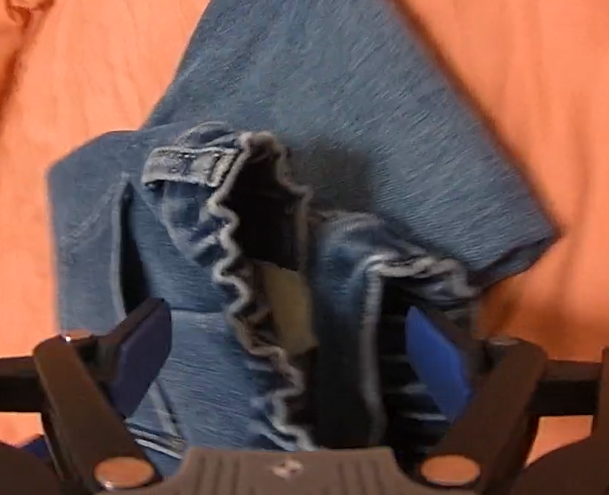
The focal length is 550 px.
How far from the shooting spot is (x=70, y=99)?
0.586 m

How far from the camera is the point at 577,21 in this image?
6.50 inches

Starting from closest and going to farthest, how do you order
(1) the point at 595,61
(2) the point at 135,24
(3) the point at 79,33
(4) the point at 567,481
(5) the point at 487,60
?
(4) the point at 567,481, (1) the point at 595,61, (5) the point at 487,60, (2) the point at 135,24, (3) the point at 79,33

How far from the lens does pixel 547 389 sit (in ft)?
0.277

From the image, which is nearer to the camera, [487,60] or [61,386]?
[61,386]

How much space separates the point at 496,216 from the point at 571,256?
33 mm

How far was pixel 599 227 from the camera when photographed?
0.159m

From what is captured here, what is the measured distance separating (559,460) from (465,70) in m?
0.170

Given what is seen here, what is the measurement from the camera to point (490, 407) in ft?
0.242

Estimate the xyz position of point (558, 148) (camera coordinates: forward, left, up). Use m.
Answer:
(0.170, -0.087, 0.032)

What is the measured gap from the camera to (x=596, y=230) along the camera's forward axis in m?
0.160

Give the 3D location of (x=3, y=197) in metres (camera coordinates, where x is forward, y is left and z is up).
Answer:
(0.834, 0.515, 0.073)

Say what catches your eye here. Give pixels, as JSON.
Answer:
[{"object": "gathered waistband", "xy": [253, 274]}]

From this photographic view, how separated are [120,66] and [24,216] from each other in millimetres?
341

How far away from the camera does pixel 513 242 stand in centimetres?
15.9

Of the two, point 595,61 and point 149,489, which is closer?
point 149,489

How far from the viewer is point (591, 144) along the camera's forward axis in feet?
0.531

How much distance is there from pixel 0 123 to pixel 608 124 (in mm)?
1057
